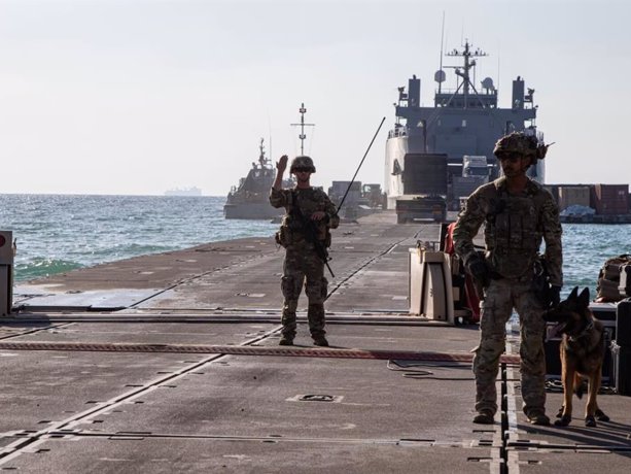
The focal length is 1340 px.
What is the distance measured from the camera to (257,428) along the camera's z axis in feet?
28.8

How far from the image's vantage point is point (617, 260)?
13687 mm

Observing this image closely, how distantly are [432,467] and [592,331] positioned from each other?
2.29 meters

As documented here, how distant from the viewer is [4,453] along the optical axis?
771cm

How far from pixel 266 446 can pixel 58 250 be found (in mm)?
65783

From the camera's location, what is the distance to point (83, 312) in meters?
19.1

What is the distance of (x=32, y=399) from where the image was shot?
32.5ft

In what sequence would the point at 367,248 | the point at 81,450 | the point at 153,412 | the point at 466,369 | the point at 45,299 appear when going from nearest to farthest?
the point at 81,450
the point at 153,412
the point at 466,369
the point at 45,299
the point at 367,248

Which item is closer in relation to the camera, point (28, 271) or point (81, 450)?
point (81, 450)

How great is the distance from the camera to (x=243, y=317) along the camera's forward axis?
57.2ft

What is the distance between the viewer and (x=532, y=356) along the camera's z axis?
946cm

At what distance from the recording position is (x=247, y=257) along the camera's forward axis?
128ft

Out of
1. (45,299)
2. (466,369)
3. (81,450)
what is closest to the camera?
(81,450)

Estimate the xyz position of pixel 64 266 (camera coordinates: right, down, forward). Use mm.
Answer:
(-10896, 1273, 57953)

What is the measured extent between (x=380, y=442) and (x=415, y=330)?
26.7ft

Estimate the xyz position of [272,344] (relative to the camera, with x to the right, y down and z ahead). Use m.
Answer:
(-0.47, 1.16, 14.40)

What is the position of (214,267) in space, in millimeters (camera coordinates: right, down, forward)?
(-2477, 746, 32827)

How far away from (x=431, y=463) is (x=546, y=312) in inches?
82.2

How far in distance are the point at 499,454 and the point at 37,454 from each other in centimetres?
271

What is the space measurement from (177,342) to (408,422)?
19.3 feet

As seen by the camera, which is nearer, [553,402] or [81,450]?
[81,450]

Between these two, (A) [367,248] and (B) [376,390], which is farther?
(A) [367,248]

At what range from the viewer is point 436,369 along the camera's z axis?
12.3m
